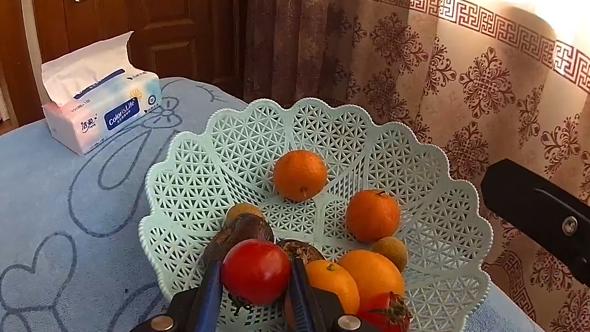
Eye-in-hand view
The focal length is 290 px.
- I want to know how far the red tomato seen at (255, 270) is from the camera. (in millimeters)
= 110
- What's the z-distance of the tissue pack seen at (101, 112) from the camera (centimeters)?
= 27.2
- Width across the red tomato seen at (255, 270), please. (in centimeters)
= 2.7
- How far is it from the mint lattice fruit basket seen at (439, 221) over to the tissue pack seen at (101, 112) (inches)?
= 12.9
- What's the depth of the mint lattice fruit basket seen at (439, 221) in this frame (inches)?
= 7.1
